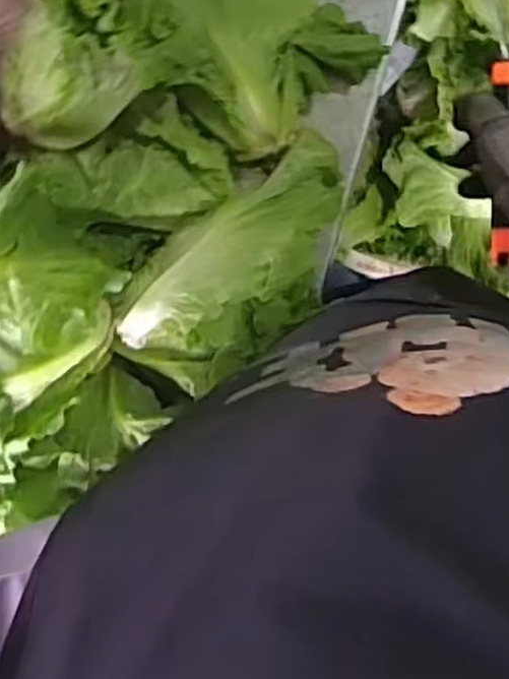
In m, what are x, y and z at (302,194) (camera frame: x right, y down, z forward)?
(0.031, -0.093, 0.496)

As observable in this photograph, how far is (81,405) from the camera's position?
1.717ft

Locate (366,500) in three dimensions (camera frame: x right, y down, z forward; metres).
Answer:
(0.031, 0.044, 0.221)

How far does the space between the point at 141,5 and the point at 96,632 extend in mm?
286

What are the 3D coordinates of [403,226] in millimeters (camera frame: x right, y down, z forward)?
(193, -147, 1004)

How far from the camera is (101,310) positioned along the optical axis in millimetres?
471

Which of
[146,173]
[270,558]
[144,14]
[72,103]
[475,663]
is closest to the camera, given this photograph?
[475,663]

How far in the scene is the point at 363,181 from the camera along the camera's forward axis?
3.332 ft

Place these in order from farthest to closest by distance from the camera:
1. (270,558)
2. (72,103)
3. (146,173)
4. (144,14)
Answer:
(146,173)
(72,103)
(144,14)
(270,558)

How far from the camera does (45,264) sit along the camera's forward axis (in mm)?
436

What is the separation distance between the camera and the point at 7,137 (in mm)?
492

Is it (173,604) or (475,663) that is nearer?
(475,663)

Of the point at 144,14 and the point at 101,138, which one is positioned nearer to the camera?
the point at 144,14

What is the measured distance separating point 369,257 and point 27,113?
61.7 cm

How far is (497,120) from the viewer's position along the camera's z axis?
1.443ft

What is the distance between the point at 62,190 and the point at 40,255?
0.053 metres

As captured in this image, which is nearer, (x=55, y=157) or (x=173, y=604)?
(x=173, y=604)

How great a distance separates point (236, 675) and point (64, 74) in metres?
0.319

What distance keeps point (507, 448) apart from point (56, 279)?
275 millimetres

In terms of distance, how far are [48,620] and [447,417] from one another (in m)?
0.140

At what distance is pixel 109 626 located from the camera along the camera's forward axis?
0.767 ft

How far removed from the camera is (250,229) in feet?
1.584

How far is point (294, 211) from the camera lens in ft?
1.612
